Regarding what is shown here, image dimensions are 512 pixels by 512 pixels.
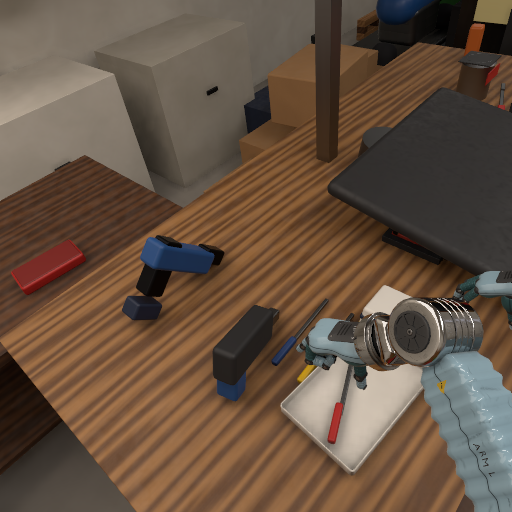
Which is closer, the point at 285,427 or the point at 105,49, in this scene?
the point at 285,427

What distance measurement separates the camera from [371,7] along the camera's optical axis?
5309mm

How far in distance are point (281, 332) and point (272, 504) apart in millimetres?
398

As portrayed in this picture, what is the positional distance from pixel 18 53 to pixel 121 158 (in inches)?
36.40

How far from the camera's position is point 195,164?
3.123 m

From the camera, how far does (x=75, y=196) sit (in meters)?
1.758

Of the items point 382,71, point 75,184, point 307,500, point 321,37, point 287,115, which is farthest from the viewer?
point 287,115

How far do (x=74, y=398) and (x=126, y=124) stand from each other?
195.1 centimetres

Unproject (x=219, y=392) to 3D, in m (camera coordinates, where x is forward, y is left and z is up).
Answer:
(0.957, 0.084, -0.313)

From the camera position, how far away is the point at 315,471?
84.3 centimetres

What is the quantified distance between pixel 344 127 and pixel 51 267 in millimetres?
1280

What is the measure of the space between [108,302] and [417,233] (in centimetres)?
89.0

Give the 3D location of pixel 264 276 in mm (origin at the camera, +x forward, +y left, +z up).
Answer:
(1234, -25, -61)

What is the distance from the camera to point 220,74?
2945mm

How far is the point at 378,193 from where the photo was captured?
1.167 meters

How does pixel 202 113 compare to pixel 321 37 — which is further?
pixel 202 113

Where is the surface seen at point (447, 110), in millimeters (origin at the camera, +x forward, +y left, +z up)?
(1433, -658, 500)

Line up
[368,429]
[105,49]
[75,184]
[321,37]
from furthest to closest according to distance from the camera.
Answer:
1. [105,49]
2. [75,184]
3. [321,37]
4. [368,429]

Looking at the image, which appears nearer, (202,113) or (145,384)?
(145,384)

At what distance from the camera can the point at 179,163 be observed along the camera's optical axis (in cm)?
300.2

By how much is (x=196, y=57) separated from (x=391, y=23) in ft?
5.423

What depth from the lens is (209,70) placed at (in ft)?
9.376

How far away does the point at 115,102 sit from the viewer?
2.442m
